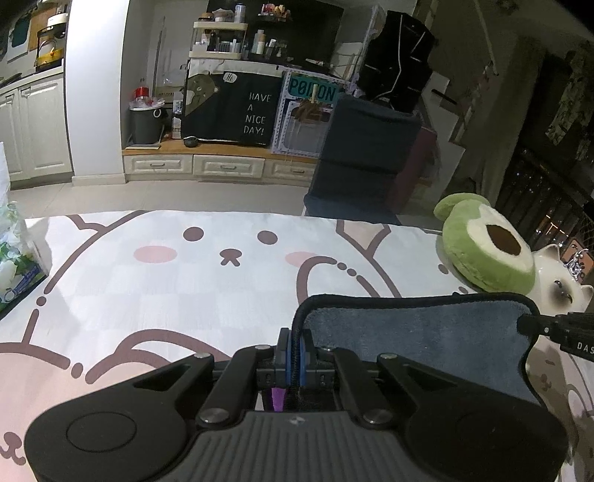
depth reading for the point at (138,172) (millimeters): 1611
Euclidean distance the point at (400,202) to the point at (476,90) (millimeters): 1215
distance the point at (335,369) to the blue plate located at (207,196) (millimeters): Not in view.
pixel of the cartoon-print table cover: (186,282)
the dark chair depth (from camera) (millimeters): 973
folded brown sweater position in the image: No folded brown sweater visible.
